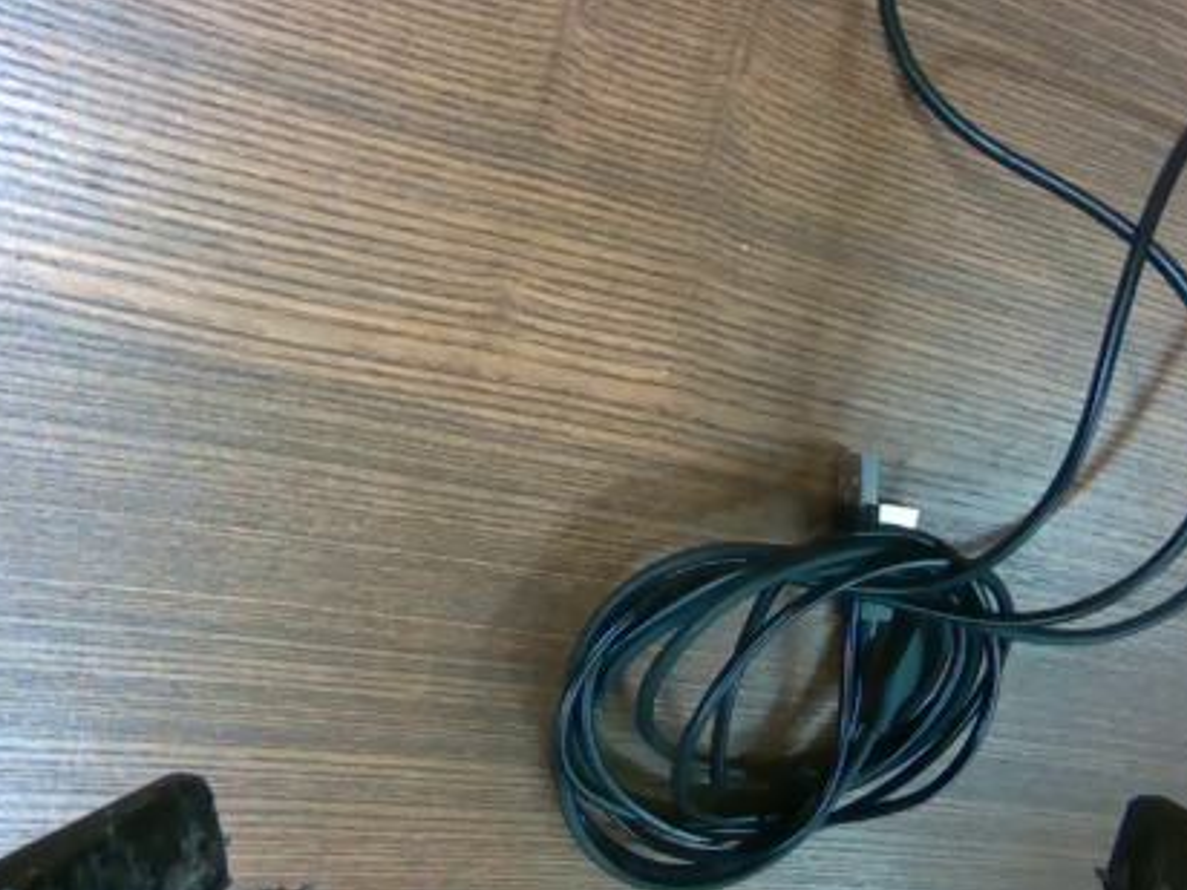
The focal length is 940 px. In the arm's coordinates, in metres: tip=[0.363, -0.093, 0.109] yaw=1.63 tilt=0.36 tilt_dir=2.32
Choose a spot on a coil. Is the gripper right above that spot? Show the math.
Coil: at (782, 701)
Where the gripper would land: (522, 534)
Offset right in the picture ≈ 0.065 m
Offset up in the picture ≈ -0.050 m
Picture right, in the arm's axes = (cos(yaw), sin(yaw)) = (cos(1.63), sin(1.63)) = (-0.059, 0.998)
Picture up, in the arm's axes = (-sin(yaw), cos(yaw)) = (-0.998, -0.059)
Move = offset right × picture right + offset up × picture up = 0.065 × (-0.059, 0.998) + (-0.050) × (-0.998, -0.059) = (0.046, 0.068) m
New position = tip + move = (0.363, -0.093) + (0.046, 0.068) = (0.409, -0.025) m
Distance to move = √(0.046² + 0.068²) = 0.082 m
Lined up (within 0.02 m)? 0.082 ≥ 0.02, so no
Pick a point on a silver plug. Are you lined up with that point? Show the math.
Silver plug: at (877, 502)
Where the gripper would land: (522, 534)
Offset right in the picture ≈ 0.087 m
Offset up in the picture ≈ 0.002 m
Picture right, in the arm's axes = (cos(yaw), sin(yaw)) = (cos(1.63), sin(1.63)) = (-0.059, 0.998)
Picture up, in the arm's axes = (-sin(yaw), cos(yaw)) = (-0.998, -0.059)
Move = offset right × picture right + offset up × picture up = 0.087 × (-0.059, 0.998) + 0.002 × (-0.998, -0.059) = (-0.007, 0.087) m
New position = tip + move = (0.363, -0.093) + (-0.007, 0.087) = (0.356, -0.006) m
Distance to move = √((-0.007)² + 0.087²) = 0.087 m
Lined up (within 0.02 m)? 0.087 ≥ 0.02, so no
